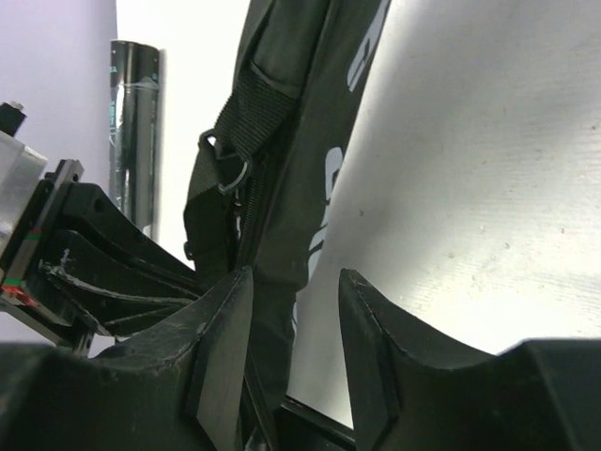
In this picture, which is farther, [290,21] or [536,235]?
[536,235]

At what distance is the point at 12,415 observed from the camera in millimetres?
30

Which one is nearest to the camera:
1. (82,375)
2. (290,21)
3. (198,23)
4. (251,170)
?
(82,375)

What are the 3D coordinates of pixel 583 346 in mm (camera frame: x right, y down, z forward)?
(24, 10, 34)

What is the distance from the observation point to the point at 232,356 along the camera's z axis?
104mm

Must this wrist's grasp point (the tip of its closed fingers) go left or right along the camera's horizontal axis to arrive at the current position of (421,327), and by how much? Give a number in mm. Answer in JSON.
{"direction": "right", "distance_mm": 29}

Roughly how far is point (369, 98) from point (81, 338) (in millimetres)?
293

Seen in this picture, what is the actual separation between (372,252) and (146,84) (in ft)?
1.416

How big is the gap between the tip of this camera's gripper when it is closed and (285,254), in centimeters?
9.1

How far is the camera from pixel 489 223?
30.3cm

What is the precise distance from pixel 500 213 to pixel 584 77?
0.101m

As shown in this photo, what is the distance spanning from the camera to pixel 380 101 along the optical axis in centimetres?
35.9

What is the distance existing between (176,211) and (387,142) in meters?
0.368

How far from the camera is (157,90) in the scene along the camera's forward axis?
0.609 metres

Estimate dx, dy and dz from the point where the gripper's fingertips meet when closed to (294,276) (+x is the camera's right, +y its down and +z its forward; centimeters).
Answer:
(-0.2, 1.6, 12.4)

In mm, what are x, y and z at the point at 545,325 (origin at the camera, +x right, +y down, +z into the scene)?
(171, 70, 282)

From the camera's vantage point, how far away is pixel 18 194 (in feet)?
0.492

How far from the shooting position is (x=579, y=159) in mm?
261

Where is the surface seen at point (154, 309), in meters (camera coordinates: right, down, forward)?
(-0.085, 0.049, 0.237)

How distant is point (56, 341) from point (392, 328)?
0.216m

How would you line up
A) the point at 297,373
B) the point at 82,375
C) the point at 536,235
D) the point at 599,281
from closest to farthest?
the point at 82,375 → the point at 599,281 → the point at 536,235 → the point at 297,373

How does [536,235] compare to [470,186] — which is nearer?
[536,235]

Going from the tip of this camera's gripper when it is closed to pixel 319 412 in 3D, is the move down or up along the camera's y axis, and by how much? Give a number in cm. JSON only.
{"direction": "down", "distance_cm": 18.4}

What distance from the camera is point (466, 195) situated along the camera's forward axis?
1.030 feet

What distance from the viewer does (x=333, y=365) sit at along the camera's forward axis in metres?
0.419

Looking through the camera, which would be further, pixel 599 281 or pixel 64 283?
pixel 599 281

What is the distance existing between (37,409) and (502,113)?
1.059 ft
